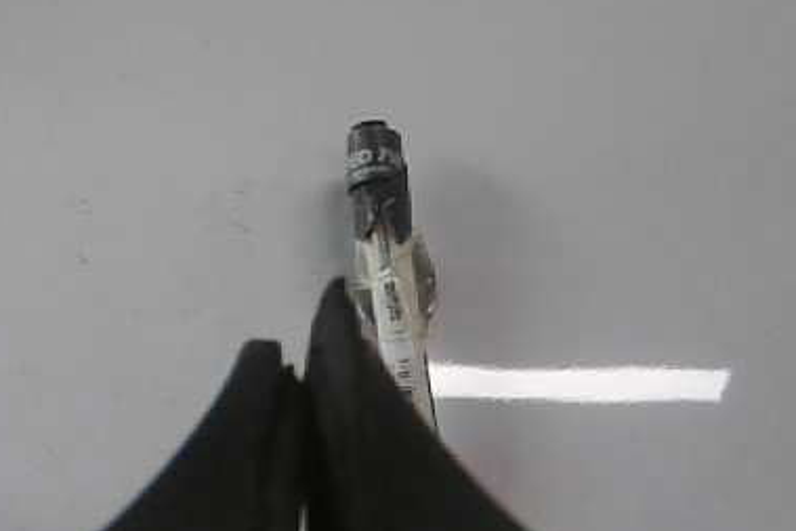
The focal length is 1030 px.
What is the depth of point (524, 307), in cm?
36.8
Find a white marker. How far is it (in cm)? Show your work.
Position in the image: (389, 257)
Endpoints: (351, 274), (433, 273)
Apparent size = √((433 − 351)² + (274 − 273)²) = 82 px
Physical size ≈ 2.8 cm
Distance = focal length × physical size ÷ apparent size = 1030 × 2.8 ÷ 82 = 35.2 cm
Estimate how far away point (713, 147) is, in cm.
38.4
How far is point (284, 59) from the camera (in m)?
0.392
